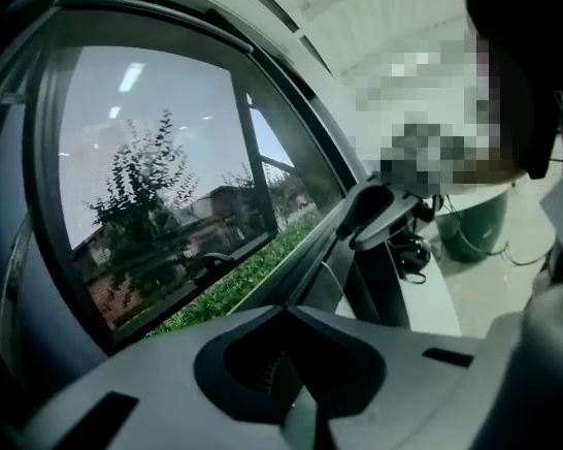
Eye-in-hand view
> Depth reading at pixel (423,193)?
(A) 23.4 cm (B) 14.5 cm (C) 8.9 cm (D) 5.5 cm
B
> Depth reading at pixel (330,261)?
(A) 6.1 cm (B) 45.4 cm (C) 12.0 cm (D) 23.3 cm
D
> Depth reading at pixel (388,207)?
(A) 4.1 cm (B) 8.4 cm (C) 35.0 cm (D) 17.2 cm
D
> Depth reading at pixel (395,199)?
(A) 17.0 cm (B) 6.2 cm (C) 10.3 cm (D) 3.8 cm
A
